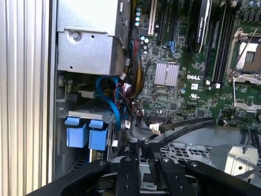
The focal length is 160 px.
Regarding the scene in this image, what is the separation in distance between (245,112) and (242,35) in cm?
14.9

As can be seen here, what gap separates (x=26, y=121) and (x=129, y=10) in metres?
0.233

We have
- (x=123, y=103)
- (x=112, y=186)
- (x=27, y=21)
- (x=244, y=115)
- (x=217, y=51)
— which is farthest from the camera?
(x=244, y=115)

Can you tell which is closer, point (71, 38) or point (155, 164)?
point (155, 164)

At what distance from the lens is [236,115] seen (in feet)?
1.064

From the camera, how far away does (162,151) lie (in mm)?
326

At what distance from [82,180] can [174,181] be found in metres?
0.053

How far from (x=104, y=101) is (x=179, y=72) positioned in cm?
15.9

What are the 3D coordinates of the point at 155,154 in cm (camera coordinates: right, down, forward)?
(2.1, 4.5, 13.3)

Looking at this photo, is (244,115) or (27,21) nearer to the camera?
(27,21)

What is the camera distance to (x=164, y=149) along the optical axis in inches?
13.20

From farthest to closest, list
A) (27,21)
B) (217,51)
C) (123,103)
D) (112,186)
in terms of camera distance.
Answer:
(217,51)
(123,103)
(27,21)
(112,186)

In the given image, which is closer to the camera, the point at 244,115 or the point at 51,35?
the point at 51,35

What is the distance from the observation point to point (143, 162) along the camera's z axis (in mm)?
281

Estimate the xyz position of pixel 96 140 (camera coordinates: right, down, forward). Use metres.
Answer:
(-0.044, 0.053, 0.207)

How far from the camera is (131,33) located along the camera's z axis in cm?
25.1

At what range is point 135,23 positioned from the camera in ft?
0.981

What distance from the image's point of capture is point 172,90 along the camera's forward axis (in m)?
0.325

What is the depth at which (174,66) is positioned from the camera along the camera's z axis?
1.016 ft

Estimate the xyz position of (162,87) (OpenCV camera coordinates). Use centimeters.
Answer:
(6.5, -2.5, 32.4)

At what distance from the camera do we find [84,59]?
0.599 ft

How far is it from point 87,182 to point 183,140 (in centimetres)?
29.8

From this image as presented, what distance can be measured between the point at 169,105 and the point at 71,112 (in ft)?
0.656
